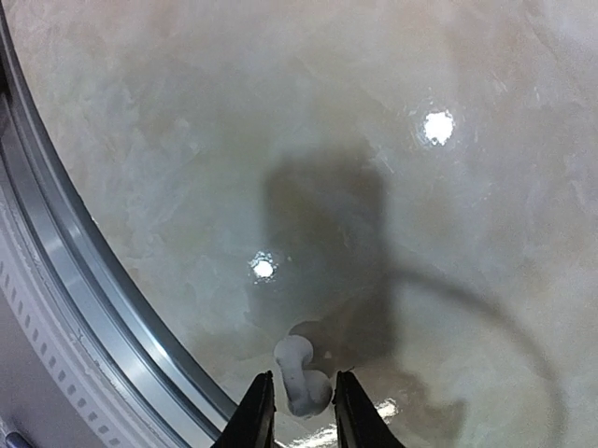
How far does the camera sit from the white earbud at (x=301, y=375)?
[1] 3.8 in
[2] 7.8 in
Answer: 1
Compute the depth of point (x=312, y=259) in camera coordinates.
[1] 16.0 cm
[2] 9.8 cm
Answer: 2
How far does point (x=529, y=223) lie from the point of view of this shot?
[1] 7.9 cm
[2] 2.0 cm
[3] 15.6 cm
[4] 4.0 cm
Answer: 1
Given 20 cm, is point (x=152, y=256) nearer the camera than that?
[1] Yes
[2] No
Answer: 1
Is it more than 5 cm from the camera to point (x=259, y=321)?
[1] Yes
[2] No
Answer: 1
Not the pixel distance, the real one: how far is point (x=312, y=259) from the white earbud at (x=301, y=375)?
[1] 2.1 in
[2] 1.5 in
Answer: 2
